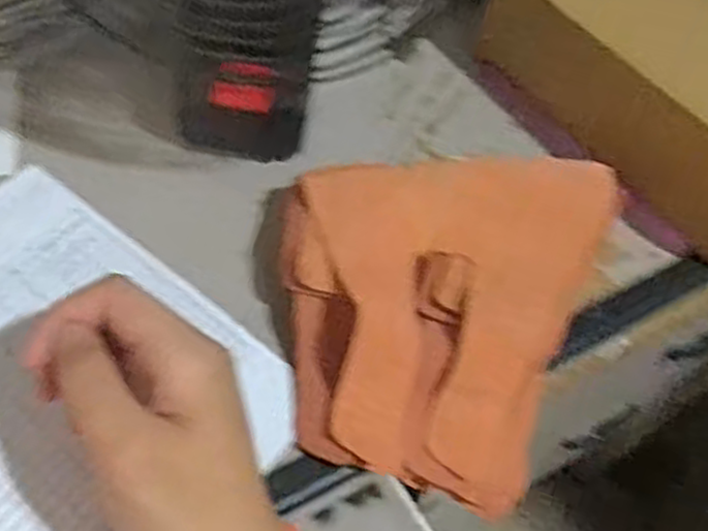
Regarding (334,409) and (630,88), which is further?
(630,88)

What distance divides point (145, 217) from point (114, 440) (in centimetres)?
19.4

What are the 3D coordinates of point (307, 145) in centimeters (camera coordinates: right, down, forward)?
(-2.8, -7.1, 46.0)

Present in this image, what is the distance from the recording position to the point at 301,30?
43.6 centimetres

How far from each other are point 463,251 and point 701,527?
0.976m

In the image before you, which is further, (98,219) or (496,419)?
(98,219)

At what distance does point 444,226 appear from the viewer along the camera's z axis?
1.341 ft

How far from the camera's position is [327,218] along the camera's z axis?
1.300ft

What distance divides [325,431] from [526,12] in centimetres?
27.4

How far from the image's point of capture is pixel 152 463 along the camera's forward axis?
10.80 inches

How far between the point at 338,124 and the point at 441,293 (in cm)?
14.5

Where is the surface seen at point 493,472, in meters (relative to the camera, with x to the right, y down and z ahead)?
(0.063, 0.095, 0.381)

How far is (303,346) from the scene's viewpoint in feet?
1.241

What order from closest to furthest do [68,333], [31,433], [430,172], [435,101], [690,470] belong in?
1. [68,333]
2. [31,433]
3. [430,172]
4. [435,101]
5. [690,470]

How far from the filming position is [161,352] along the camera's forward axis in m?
0.296

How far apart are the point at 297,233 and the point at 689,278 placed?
0.223 m

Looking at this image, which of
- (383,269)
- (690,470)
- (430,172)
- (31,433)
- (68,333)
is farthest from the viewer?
(690,470)

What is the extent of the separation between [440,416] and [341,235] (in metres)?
0.097

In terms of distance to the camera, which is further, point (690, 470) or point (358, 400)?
point (690, 470)

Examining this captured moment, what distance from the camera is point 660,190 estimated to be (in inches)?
17.98

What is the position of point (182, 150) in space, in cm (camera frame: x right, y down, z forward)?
(-10.0, -6.7, 45.1)

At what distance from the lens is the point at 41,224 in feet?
1.328

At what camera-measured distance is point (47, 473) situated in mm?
334
